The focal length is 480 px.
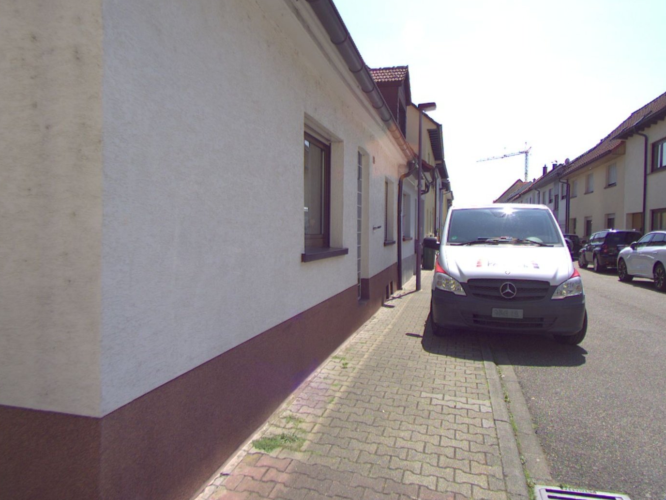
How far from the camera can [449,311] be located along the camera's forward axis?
610 centimetres

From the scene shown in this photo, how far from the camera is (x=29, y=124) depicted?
2022 millimetres

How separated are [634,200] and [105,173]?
27402mm

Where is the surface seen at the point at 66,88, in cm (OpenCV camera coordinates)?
(-113, -65, 197)

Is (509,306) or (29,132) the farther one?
(509,306)

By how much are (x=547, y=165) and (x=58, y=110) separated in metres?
73.0

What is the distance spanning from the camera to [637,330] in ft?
23.4

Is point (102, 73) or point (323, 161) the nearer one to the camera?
point (102, 73)

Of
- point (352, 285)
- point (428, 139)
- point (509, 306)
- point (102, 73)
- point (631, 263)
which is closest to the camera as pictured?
point (102, 73)

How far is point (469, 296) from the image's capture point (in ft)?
19.9

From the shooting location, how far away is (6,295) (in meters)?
2.06

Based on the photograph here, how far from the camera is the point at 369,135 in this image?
762 centimetres

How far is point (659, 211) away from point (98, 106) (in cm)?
2520

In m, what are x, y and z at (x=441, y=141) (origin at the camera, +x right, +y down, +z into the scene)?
(5.87, -5.67, 26.18)

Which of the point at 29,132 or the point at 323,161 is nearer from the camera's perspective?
the point at 29,132

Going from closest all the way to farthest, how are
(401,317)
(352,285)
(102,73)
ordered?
(102,73) < (352,285) < (401,317)

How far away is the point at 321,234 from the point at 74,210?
13.4ft

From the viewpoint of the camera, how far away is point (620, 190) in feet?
86.3

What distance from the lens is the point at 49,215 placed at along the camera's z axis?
2.01 metres

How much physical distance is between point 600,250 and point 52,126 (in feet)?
66.7

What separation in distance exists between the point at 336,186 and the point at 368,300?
85.4 inches

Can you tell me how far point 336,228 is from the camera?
20.1 ft

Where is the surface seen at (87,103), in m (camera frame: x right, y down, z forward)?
(-1.01, -0.58, 1.94)
